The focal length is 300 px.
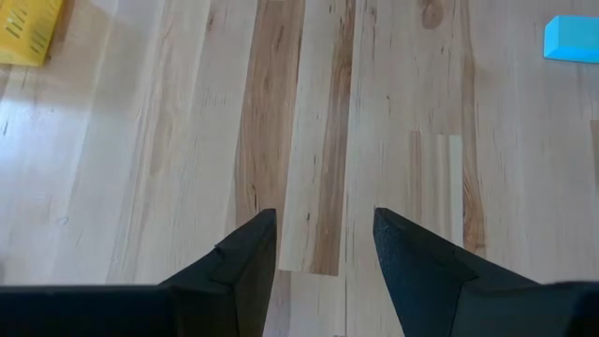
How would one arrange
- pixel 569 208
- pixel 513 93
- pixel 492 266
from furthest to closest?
pixel 513 93, pixel 569 208, pixel 492 266

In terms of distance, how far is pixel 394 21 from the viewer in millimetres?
262

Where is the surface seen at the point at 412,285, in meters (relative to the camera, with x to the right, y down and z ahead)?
(0.029, 0.030, 0.078)

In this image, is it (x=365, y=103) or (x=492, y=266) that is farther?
(x=365, y=103)

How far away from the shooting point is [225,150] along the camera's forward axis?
24.8 centimetres

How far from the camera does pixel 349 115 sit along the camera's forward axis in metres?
0.247

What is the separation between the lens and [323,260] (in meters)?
0.225

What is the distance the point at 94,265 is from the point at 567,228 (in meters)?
0.357

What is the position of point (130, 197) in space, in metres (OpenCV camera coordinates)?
(-0.139, 0.022, 0.246)

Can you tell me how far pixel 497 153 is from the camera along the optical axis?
23.2 cm

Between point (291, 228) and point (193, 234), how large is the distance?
0.253 feet

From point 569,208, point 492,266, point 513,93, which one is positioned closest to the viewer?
point 492,266

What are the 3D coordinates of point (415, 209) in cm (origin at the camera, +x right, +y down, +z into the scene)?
(8.6, 2.8, 22.8)

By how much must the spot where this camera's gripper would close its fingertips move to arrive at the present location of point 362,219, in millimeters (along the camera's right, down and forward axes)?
(36, 17, 119)

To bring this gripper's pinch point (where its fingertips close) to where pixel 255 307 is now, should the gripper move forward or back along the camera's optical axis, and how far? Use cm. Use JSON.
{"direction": "back", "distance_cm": 3.4}

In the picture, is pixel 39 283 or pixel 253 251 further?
pixel 39 283

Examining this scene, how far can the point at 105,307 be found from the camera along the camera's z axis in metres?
0.035

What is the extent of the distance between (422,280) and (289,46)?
0.237 meters

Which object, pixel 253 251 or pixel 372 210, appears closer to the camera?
pixel 253 251

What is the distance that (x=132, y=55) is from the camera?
27.4 centimetres

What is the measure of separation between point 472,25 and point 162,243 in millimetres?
313

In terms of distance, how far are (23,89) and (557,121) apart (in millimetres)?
457

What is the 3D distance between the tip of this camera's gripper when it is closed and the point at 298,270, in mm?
128

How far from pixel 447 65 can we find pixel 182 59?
22.8 cm

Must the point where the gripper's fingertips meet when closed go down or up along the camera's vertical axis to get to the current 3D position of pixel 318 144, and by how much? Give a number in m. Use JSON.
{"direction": "up", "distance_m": 0.041}

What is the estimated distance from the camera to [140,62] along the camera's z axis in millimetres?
272

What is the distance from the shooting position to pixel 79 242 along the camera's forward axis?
0.791ft
